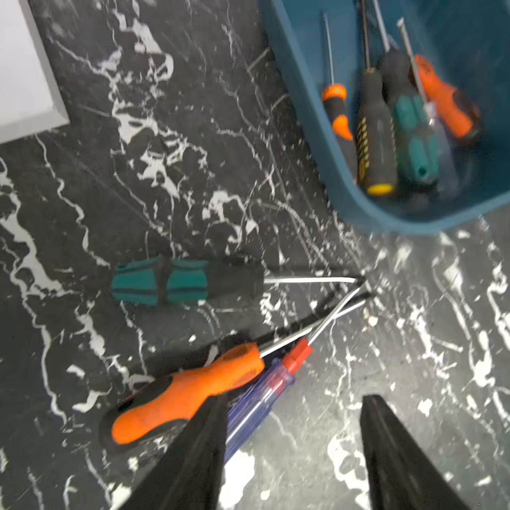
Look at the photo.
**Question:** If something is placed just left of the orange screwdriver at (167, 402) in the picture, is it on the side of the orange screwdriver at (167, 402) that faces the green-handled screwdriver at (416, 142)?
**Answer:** no

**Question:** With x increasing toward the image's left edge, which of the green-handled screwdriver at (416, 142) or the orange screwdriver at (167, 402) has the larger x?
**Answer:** the orange screwdriver

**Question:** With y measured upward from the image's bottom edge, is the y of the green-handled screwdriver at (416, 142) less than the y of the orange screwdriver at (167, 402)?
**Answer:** no

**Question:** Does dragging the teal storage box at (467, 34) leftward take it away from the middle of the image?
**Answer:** no

